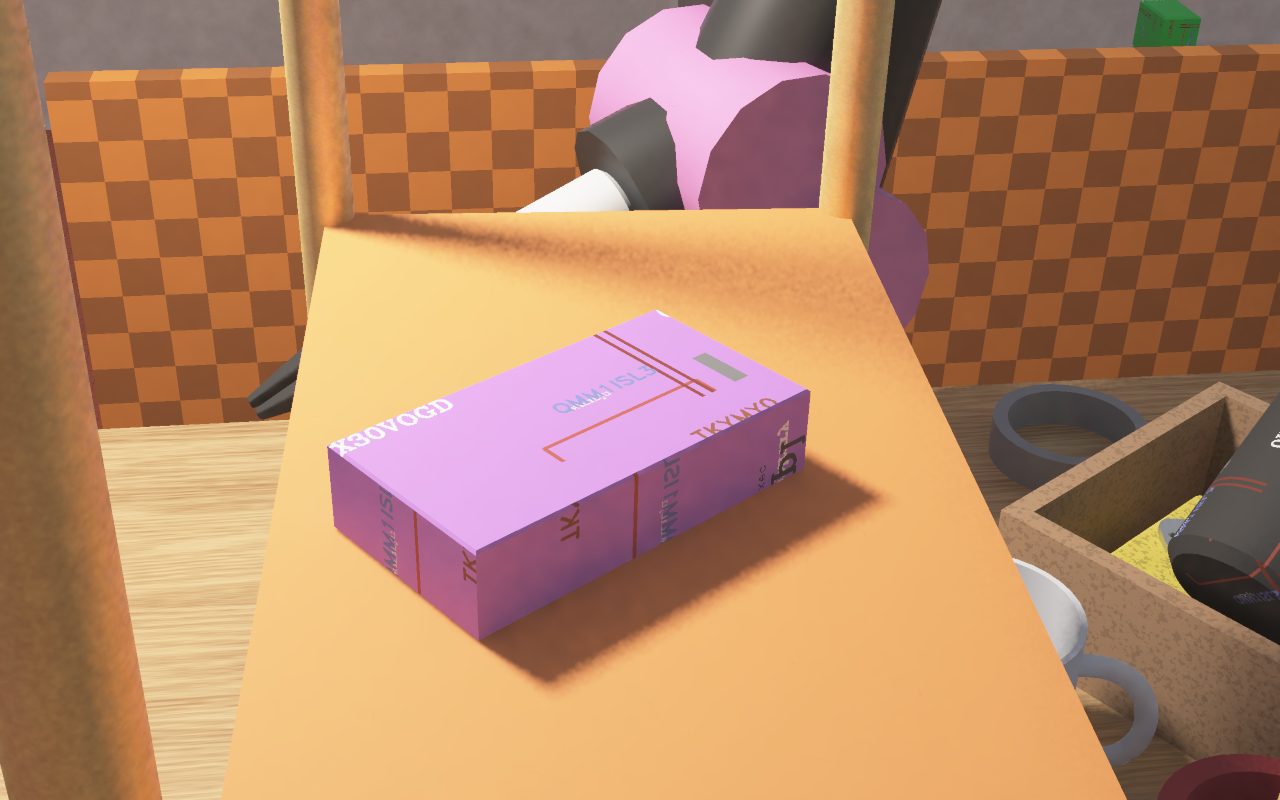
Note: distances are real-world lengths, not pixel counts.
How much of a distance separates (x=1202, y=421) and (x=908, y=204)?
12.44 inches

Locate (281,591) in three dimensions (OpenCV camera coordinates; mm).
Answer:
(-91, 48, 410)

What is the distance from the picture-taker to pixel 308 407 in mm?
487

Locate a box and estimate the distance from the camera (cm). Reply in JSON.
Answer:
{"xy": [565, 467], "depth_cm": 41.3}

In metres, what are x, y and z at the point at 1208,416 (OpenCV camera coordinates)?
(0.317, 0.009, 0.904)

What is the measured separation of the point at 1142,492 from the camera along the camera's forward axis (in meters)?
0.885

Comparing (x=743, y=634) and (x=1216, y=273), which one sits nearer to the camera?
(x=743, y=634)

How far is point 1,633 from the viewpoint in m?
0.208

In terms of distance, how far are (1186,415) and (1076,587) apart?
0.521ft

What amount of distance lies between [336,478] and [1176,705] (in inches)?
19.33

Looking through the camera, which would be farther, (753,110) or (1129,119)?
(1129,119)

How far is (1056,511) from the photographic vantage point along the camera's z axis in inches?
32.43

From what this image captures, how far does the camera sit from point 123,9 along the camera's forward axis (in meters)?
3.183

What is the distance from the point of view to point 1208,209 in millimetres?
1187

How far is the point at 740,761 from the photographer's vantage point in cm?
36.2

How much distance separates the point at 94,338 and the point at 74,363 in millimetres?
971

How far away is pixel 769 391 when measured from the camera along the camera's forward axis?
0.448 meters

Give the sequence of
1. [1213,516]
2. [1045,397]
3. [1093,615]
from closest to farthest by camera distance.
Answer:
[1213,516], [1093,615], [1045,397]
